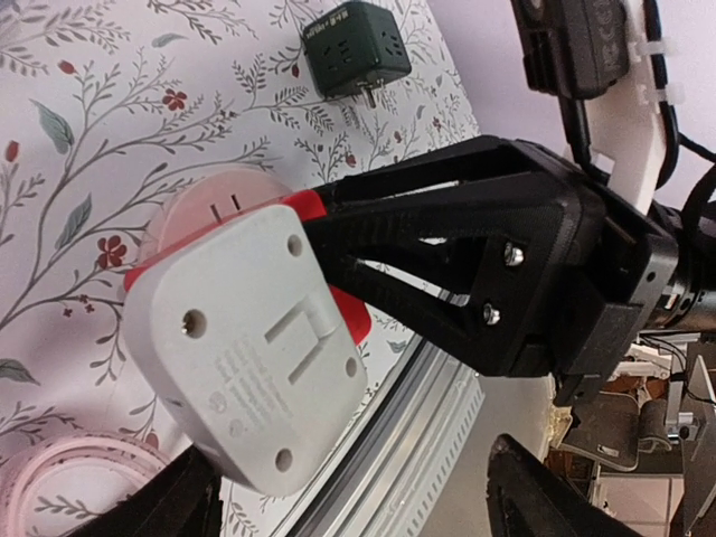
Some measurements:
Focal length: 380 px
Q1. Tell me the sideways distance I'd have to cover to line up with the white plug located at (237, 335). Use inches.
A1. left by 1 in

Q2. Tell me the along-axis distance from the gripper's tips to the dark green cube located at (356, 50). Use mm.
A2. about 209 mm

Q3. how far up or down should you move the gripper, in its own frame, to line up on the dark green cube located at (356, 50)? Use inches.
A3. up by 5 in

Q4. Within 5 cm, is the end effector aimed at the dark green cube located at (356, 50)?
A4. no

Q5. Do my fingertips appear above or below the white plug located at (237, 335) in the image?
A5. below

